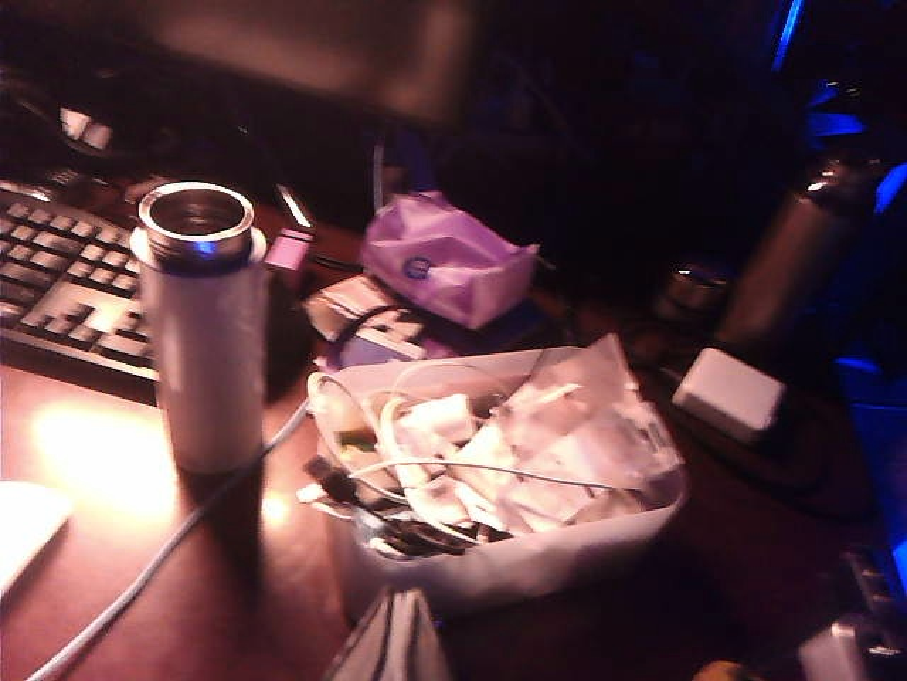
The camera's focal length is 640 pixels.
**On which side, left or right, of the fingers is the translucent box at (567, 562)?**
right

